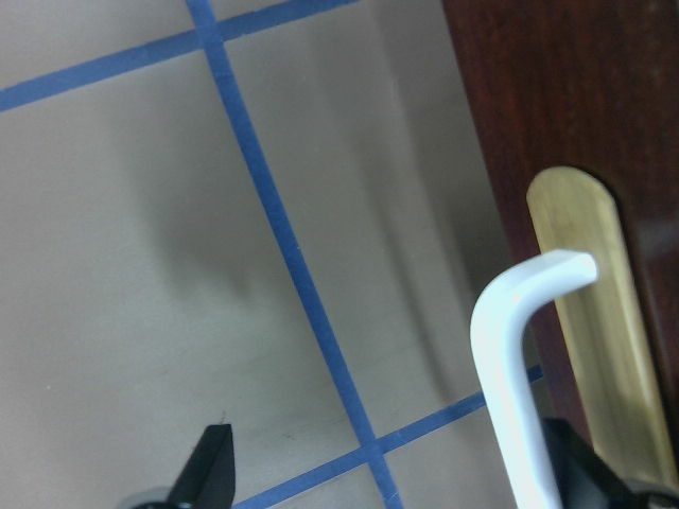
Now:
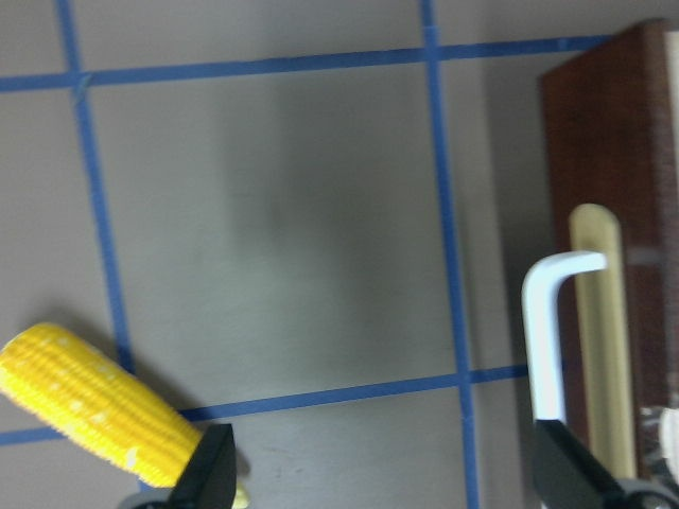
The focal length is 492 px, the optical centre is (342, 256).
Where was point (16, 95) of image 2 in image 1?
out of view
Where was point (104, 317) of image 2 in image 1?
out of view
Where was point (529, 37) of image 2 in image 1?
out of view
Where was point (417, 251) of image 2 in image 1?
[265, 308]
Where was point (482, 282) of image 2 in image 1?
[364, 324]
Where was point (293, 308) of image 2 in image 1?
[111, 429]
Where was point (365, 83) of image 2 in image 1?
[124, 97]
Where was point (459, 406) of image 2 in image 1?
[376, 486]
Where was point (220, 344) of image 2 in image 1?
out of view
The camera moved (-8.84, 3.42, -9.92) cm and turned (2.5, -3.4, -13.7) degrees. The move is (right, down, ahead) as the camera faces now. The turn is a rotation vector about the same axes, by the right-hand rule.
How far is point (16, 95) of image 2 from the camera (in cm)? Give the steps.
Match in image 1: out of view, so can't triangulate
Depth by eye ≈ 32.2 cm
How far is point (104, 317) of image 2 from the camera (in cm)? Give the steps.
Match in image 1: out of view, so can't triangulate
Depth by eye ≈ 34.5 cm
